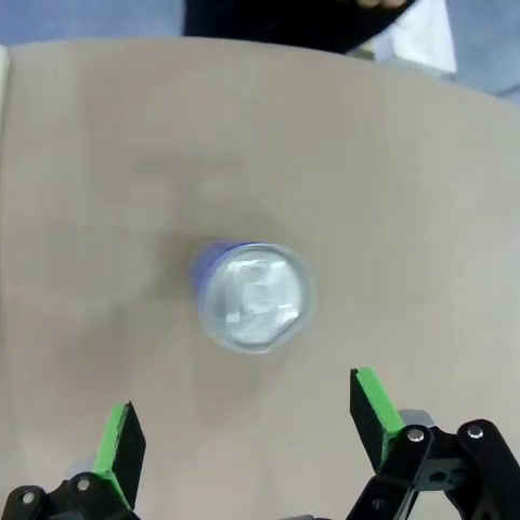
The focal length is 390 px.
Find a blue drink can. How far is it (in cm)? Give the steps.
Position in the image: (252, 286)
Endpoints: (251, 243), (251, 353)
Size in pixels = 353 − 243 = 110 px
Physical size ≈ 5.2 cm
Distance from the camera = focal length × physical size ÷ size in pixels = 390 × 5.2 ÷ 110 = 18.4 cm
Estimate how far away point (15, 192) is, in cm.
28.1
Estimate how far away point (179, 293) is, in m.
0.31
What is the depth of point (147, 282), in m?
0.30
